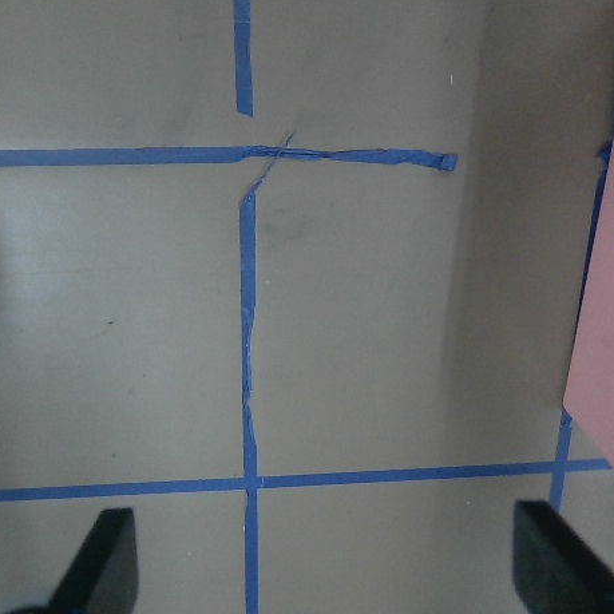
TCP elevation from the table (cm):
26
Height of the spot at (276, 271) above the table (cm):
0
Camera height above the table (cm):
40
